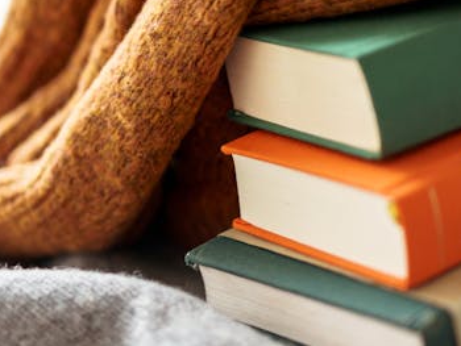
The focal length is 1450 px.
The dark teal book @ (312, 300) has a depth from the camera of 64.9 cm.
From the viewpoint of this photo, the spot at (378, 61) is 62.5 cm away.
From where the picture was taken, the spot at (449, 184) is about 62.9 cm away.
The camera is separated from the spot at (336, 224) by 65.7 cm.
Relative to the camera, the spot at (406, 270) sits at a depth of 62.5 cm.
Between the dark teal book @ (312, 300) and the spot at (406, 270), the distance is 4.9 cm.
